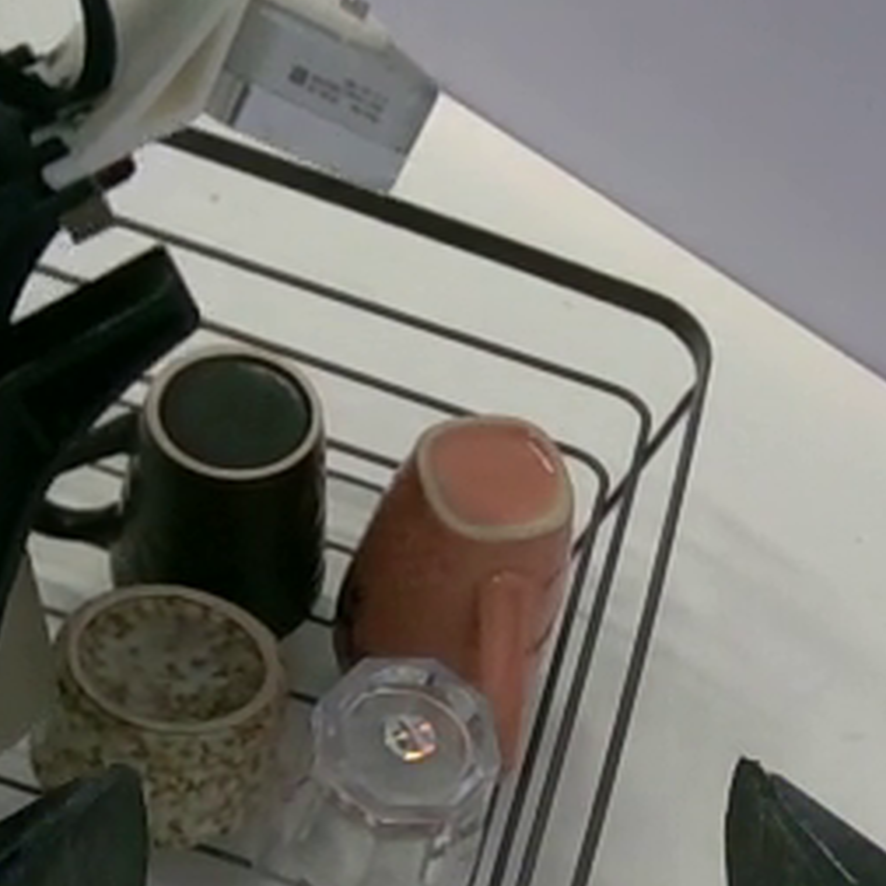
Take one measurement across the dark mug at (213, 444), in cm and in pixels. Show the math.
Real size ≈ 7.0 cm
Opposite edges: (169, 581), (244, 352)
Size in the image = sqrt((244 - 169)^2 + (581 - 352)^2) = 241 px
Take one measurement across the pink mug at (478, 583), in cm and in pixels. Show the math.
Real size ≈ 6.0 cm
Opposite edges: (359, 551), (558, 606)
Size in the image = sqrt((558 - 359)^2 + (606 - 551)^2) = 206 px
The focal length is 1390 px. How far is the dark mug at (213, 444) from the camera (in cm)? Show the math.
Distance = focal length * real size / size in the image = 1390 * 7.0 / 241 = 40.4 cm
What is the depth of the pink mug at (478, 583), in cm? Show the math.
Distance = focal length * real size / size in the image = 1390 * 6.0 / 206 = 40.5 cm
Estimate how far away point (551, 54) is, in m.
0.605
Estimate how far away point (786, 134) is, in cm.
56.6
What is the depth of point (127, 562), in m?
0.420
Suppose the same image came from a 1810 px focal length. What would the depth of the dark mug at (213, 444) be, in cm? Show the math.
Distance = focal length * real size / size in the image = 1810 * 7.0 / 241 = 52.6 cm
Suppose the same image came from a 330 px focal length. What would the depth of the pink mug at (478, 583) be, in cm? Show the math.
Distance = focal length * real size / size in the image = 330 * 6.0 / 206 = 9.6 cm
